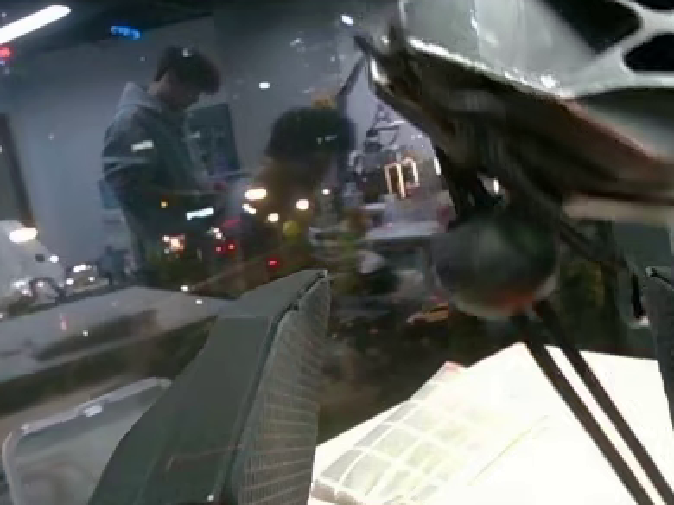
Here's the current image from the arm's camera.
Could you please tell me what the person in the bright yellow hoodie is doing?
The hoodie is grey-blue, not yellow; they're looking down.
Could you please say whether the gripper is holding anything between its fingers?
It's unclear; a dark rounded object is between the fingers.
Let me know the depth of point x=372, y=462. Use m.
About 0.59 metres.
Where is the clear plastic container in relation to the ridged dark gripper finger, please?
The clear plastic container is next to the ridged gripper finger, on its left.
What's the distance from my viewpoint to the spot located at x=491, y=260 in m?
About 0.09 metres.
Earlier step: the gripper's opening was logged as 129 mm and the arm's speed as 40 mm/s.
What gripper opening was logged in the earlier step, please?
129 mm
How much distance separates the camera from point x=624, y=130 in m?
About 0.07 metres.
